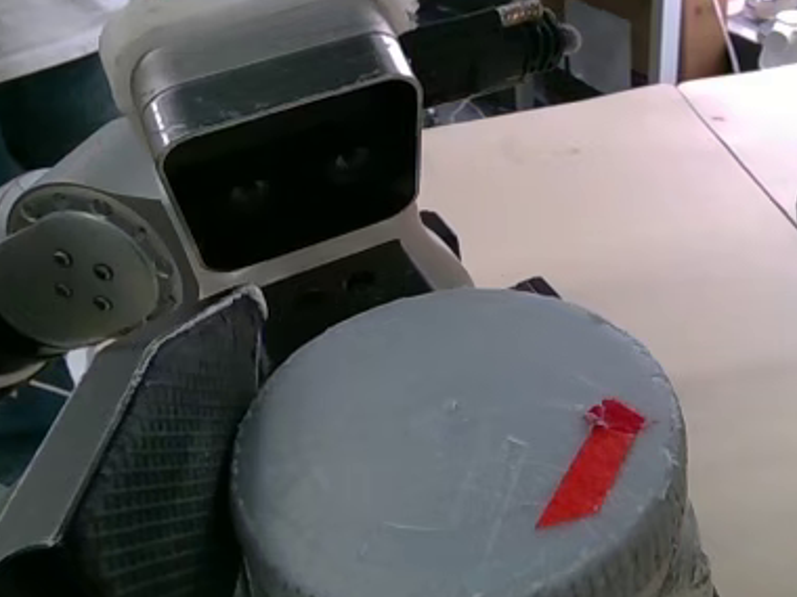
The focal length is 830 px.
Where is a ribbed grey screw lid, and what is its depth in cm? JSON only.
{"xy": [405, 451], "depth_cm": 8.2}
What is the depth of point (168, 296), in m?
0.235
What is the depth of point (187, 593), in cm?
7.5
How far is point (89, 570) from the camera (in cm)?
6.3
